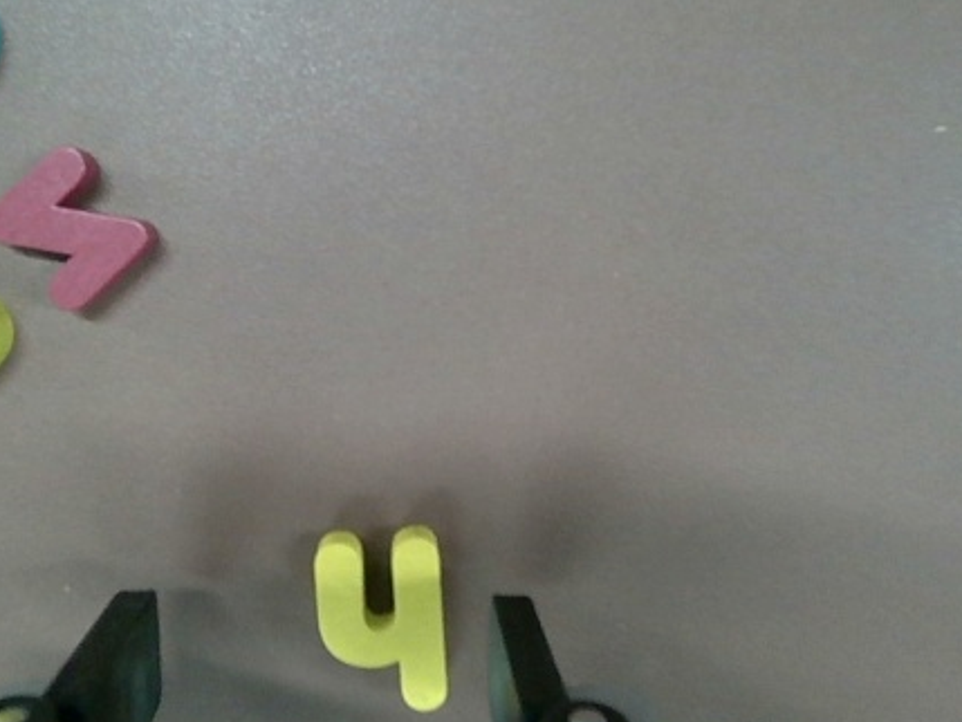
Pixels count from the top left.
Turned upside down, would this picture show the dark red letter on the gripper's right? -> yes
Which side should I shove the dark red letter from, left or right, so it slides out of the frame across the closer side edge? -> right
